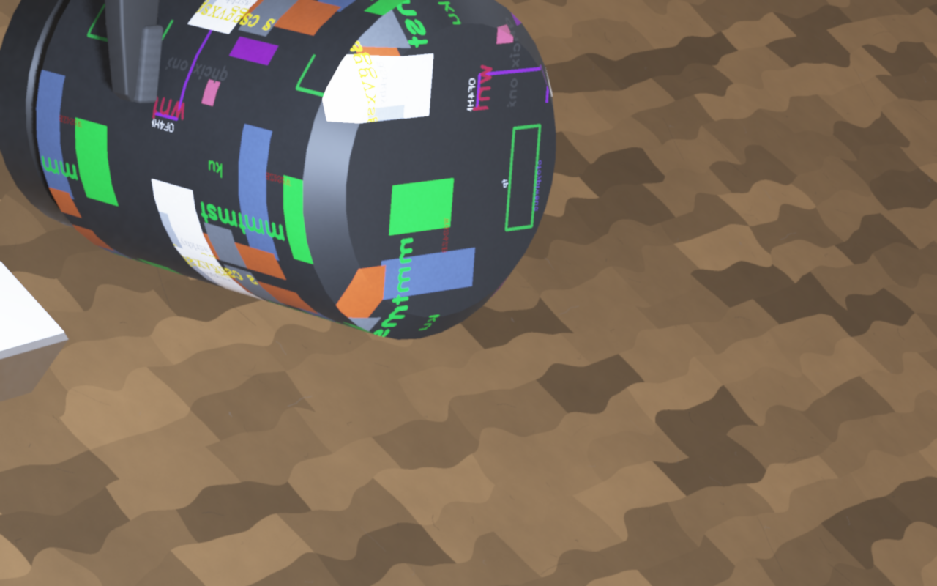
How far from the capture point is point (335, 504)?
8.316ft

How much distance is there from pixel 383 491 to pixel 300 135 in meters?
1.828

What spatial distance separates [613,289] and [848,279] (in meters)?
0.316

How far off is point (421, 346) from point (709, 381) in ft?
0.977

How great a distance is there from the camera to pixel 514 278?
9.484 feet

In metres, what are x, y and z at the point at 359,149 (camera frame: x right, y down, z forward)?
(-0.021, -0.028, 0.758)

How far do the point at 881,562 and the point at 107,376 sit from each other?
2.250ft

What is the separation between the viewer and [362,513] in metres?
2.545

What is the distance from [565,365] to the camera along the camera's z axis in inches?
111.72

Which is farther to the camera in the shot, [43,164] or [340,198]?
[43,164]

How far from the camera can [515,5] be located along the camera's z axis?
3.233 metres

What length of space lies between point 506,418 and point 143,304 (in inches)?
11.85

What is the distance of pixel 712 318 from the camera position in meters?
3.022

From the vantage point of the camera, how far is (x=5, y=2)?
9.081ft

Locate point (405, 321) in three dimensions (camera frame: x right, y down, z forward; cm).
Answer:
(-1.3, 0.6, 78.1)

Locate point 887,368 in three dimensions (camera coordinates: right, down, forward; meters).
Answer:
(0.339, 0.061, 3.127)

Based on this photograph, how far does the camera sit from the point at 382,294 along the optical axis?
0.772m

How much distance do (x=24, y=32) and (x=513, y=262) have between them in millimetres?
117

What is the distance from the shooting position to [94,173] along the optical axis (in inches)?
31.66
